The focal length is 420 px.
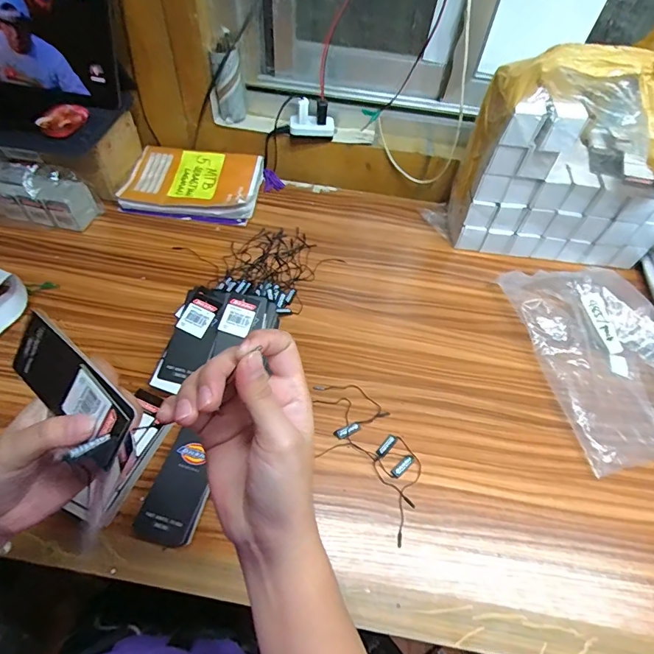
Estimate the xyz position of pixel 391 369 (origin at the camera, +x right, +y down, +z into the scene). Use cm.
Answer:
(8.0, 5.3, 51.6)

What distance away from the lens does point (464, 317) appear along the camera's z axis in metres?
0.582

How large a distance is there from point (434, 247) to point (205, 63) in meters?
0.459

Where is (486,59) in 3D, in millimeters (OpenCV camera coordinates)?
(240, -404, 627)

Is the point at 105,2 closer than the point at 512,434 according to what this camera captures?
No

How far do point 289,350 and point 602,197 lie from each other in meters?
0.532

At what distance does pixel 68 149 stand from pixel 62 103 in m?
0.079

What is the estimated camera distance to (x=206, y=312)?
491 mm

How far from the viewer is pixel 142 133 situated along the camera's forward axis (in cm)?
69.3

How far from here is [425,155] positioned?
2.244 ft

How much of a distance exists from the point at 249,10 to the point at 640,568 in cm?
83.9

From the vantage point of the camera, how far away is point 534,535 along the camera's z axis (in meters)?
0.410

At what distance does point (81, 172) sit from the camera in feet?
1.986

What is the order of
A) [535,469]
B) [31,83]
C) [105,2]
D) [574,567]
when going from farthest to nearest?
1. [31,83]
2. [105,2]
3. [535,469]
4. [574,567]

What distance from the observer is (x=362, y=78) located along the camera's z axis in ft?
2.361

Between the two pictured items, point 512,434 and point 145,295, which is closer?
point 512,434

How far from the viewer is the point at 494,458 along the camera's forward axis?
0.458 meters

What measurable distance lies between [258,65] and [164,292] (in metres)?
0.415

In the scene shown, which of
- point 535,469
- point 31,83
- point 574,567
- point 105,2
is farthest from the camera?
point 31,83

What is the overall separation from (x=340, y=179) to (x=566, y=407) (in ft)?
1.645

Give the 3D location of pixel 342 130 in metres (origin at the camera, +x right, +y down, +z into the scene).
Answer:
(0.027, -0.337, 0.713)

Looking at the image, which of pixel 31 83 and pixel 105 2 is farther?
pixel 31 83

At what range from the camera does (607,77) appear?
0.444 meters
